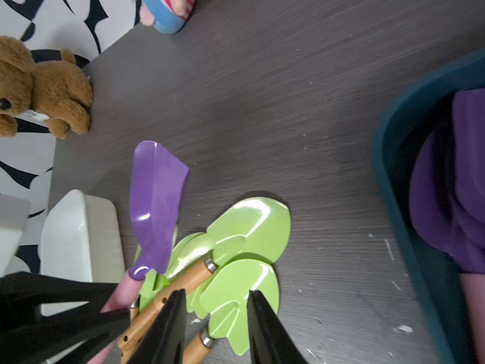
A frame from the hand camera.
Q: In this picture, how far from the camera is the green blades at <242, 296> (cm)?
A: I'd estimate 22.7 cm.
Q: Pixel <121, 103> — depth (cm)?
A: It's roughly 41.1 cm from the lens.
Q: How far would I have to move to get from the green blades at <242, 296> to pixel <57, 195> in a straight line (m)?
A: Roughly 0.561 m in a straight line.
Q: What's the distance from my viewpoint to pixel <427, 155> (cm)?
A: The camera is 16.3 cm from pixel <427, 155>.
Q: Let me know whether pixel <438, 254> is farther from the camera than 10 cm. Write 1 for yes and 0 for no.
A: 1
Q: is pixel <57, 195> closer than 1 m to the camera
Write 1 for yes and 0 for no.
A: 1
